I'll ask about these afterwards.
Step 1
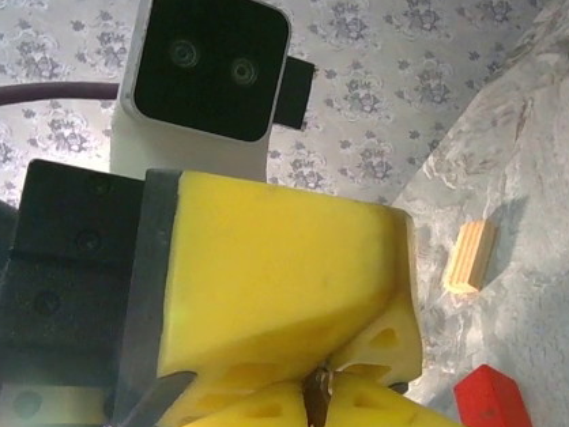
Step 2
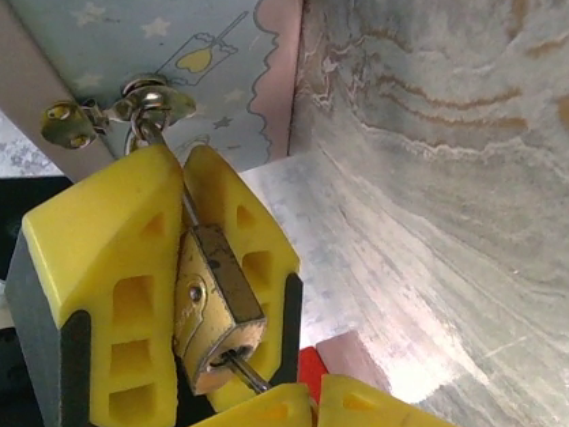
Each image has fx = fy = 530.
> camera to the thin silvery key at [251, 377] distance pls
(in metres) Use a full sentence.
The distance between the camera and the thin silvery key at [251, 377] comes out to 0.119 m.
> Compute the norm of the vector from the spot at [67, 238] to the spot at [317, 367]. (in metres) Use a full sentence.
The estimated distance from the spot at [317, 367] to the spot at [67, 238] is 0.263 m.
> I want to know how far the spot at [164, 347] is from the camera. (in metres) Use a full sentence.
Seen from the camera, the spot at [164, 347] lies at a depth of 0.119 m.
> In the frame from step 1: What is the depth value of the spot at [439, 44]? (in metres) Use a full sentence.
Measured from the camera, the spot at [439, 44] is 0.613 m away.
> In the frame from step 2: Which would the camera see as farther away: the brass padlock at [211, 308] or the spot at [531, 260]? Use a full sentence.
Checking the brass padlock at [211, 308] against the spot at [531, 260], the farther from the camera turns out to be the brass padlock at [211, 308].
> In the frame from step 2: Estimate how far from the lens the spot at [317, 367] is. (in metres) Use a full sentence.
From where the picture was taken, the spot at [317, 367] is about 0.348 m away.
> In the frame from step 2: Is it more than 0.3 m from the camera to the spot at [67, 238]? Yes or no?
No.
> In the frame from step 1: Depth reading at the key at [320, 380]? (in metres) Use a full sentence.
The scene depth at the key at [320, 380] is 0.088 m.
